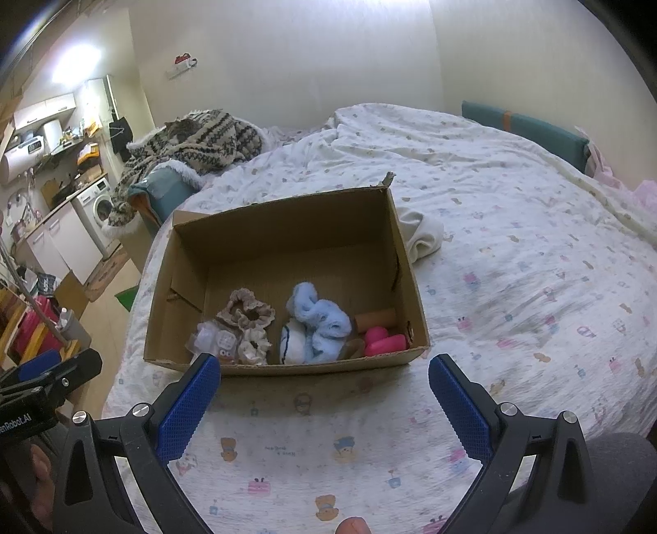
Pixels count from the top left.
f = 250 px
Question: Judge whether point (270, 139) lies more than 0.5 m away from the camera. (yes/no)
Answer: Yes

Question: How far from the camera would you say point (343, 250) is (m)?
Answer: Roughly 0.356 m

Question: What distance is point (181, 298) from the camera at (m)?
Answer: Roughly 0.298 m

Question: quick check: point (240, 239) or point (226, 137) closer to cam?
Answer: Point (240, 239)

